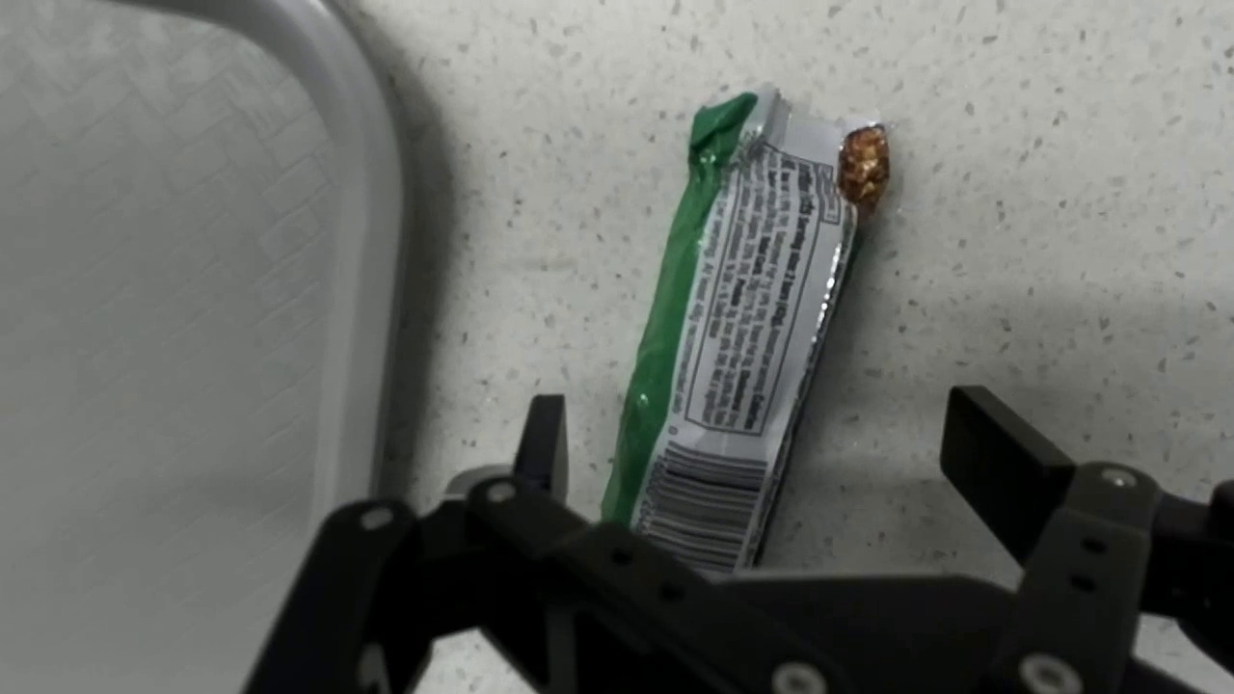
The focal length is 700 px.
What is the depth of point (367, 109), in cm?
15.2
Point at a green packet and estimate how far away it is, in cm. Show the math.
Location: (764, 223)
Edge pixels: (654, 299), (817, 356)
Size in the image = sqrt((817 - 654)^2 + (356 - 299)^2) = 173 px
True size ≈ 3.9 cm
Depth = focal length * true size / size in the image = 700 * 3.9 / 173 = 15.8 cm
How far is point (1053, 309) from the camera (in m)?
0.179
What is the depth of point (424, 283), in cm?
17.9
